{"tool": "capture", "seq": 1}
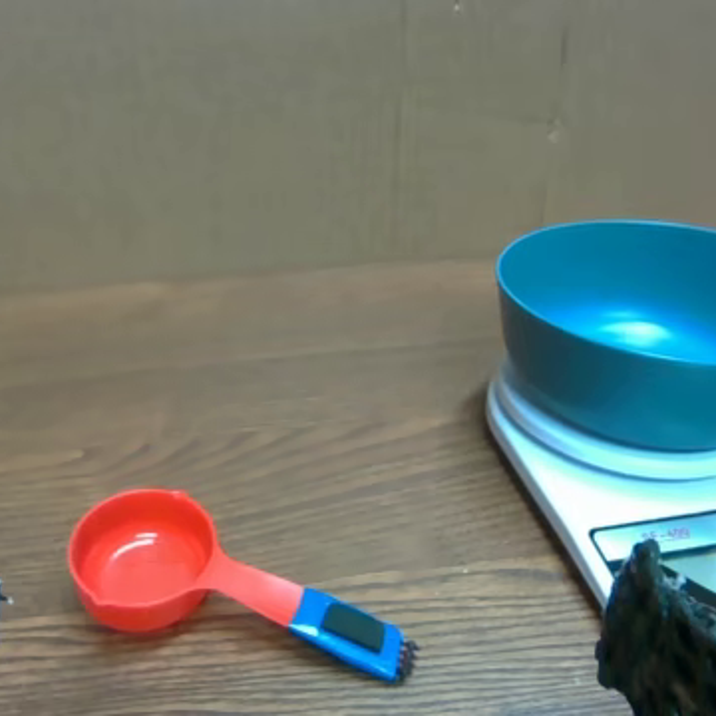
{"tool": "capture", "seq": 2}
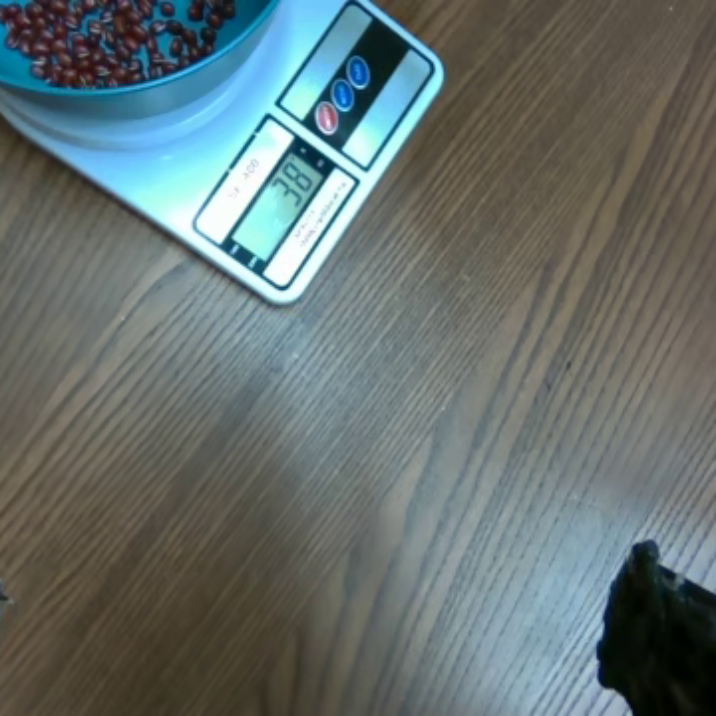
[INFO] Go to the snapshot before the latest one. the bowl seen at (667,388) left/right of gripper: right
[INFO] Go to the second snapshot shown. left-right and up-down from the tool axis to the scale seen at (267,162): 21 mm left; 21 mm up
